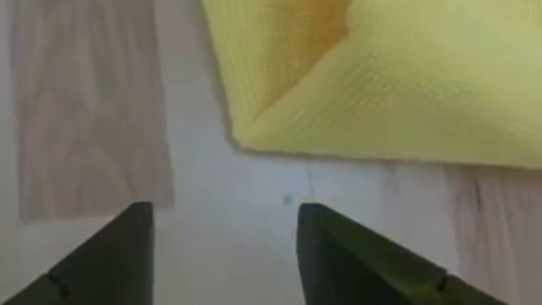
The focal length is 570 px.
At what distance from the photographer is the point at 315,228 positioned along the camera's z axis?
9.7cm

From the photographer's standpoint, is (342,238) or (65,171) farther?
(65,171)

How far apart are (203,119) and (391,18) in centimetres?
6.1

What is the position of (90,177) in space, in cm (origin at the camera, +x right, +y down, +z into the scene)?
(-5.4, 0.8, 16.6)

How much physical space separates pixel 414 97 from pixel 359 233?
3.19 inches

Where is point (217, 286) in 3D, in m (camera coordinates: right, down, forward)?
(-0.017, 0.040, 0.172)

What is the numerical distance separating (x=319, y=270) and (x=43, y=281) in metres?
0.04

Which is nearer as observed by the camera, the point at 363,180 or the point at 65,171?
the point at 65,171

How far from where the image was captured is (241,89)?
0.18m

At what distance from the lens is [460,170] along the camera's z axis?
0.646 feet

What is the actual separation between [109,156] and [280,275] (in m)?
0.06

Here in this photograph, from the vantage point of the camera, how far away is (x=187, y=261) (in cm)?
17.1

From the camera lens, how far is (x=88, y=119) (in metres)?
0.17

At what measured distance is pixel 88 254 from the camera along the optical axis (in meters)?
0.08

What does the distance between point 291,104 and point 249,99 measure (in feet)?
0.04

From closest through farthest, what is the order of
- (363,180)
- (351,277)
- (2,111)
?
(351,277) < (2,111) < (363,180)

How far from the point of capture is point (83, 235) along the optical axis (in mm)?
164

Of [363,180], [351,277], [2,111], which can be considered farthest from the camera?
[363,180]

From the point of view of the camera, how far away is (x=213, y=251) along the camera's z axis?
173 millimetres

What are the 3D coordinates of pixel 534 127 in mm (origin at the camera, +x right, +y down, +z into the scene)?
(72, -7, 173)

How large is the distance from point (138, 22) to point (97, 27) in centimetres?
1.3

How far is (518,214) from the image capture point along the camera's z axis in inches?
7.87

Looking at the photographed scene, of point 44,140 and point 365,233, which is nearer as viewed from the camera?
point 365,233
